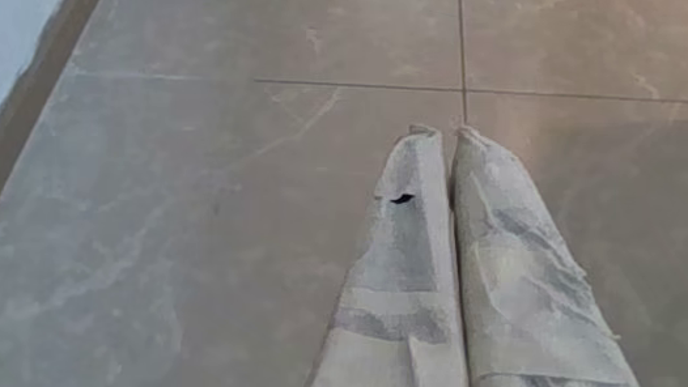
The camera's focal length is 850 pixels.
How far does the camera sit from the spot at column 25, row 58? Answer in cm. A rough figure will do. 118
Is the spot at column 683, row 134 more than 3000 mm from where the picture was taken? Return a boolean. false
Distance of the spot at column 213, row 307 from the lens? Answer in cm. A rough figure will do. 96
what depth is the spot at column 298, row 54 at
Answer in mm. 1312
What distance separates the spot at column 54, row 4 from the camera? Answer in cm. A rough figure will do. 127
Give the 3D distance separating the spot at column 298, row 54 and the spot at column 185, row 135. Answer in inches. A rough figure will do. 10
